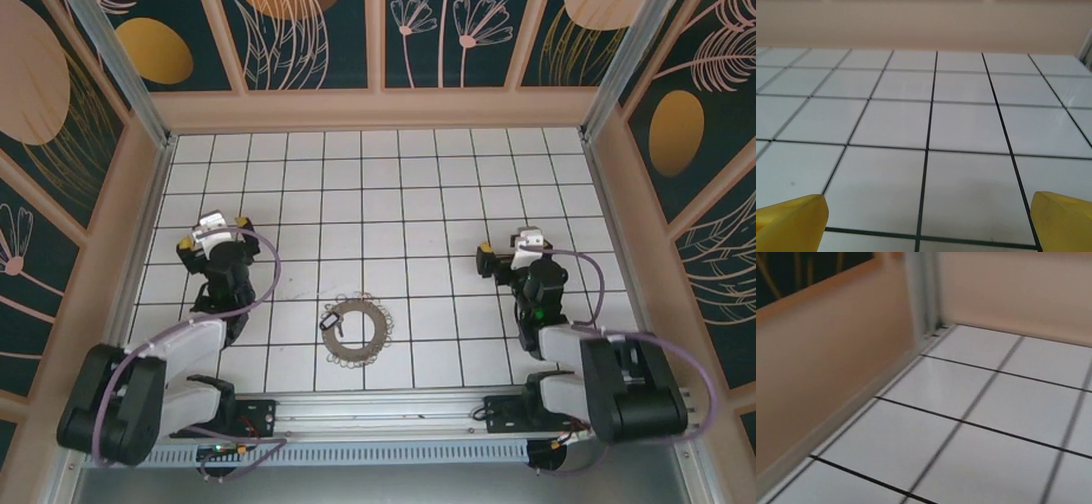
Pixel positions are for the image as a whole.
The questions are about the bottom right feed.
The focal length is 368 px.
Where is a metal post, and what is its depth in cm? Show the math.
Position in the image: (920, 256)
Endpoints: (905, 264), (939, 261)
Span in pixels = sqrt((939 - 905)^2 + (264 - 261)^2) = 34 px
Physical span ≈ 5.0 cm
Depth = focal length * physical span / span in pixels = 368 * 5.0 / 34 = 54.1 cm
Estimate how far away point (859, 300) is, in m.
0.45
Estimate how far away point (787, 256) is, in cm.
35.3
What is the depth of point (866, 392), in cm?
44.5
